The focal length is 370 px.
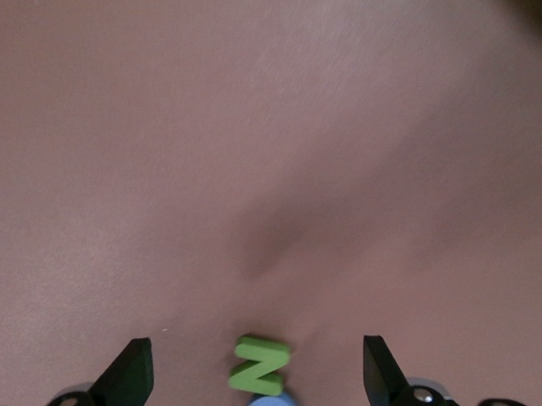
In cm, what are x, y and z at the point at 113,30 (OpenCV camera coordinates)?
(-8.3, -9.2, 19.8)

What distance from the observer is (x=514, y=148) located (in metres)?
0.201

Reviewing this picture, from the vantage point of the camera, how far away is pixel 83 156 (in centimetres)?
20.8

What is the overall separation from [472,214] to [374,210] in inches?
2.24

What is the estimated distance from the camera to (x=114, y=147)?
0.677ft

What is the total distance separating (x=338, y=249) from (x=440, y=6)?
141 mm

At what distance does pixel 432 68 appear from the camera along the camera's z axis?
0.196 m

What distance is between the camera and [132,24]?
0.648 feet

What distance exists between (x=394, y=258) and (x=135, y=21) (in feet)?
0.633

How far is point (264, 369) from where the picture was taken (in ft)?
0.697

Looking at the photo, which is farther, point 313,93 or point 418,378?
point 418,378

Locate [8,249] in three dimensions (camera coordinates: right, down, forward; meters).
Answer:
(-0.152, 0.027, 0.216)

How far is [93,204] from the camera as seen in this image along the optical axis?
211 millimetres

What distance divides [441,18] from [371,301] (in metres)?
0.161

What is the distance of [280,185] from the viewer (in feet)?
0.680

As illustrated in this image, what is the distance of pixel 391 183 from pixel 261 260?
8.6 centimetres

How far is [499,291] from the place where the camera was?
0.698ft

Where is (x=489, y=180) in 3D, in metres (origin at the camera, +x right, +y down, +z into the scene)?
(0.123, -0.013, 0.204)

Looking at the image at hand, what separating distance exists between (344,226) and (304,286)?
0.139 feet

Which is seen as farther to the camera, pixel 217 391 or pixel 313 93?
pixel 217 391
